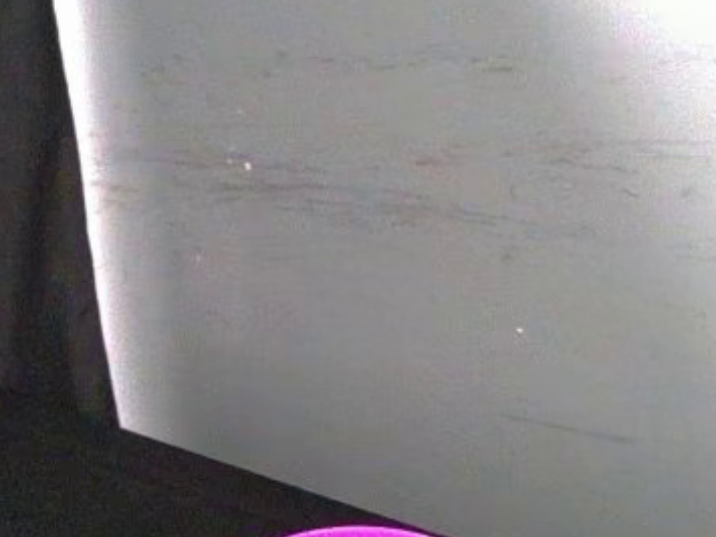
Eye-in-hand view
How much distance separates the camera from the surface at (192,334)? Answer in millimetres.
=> 992 mm
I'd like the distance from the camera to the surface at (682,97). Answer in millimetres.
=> 645 mm
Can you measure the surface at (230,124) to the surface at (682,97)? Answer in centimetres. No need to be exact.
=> 46 cm
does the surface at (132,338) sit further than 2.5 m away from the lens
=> no
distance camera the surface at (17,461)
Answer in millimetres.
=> 586 mm
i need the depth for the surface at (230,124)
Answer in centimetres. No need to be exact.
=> 89 cm
